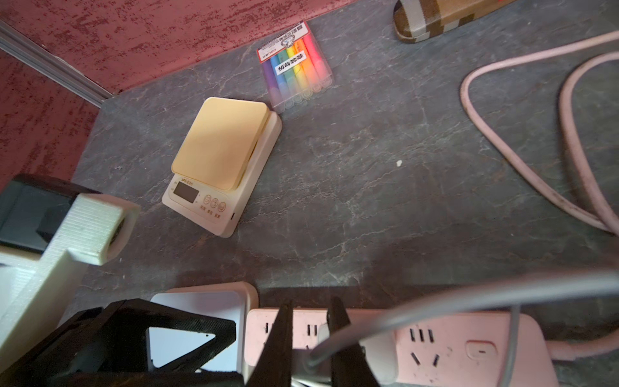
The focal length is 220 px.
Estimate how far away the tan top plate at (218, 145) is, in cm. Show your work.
Real span ~ 12.1 cm
Edge pixels: (202, 181), (237, 100)
Span in pixels = sqrt((237 - 202)**2 + (181 - 100)**2) = 88 px
Depth = focal length * real span / span in pixels = 220 * 12.1 / 88 = 30.2 cm
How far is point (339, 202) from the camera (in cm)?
25.1
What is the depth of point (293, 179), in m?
0.282
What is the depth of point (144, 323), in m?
0.151
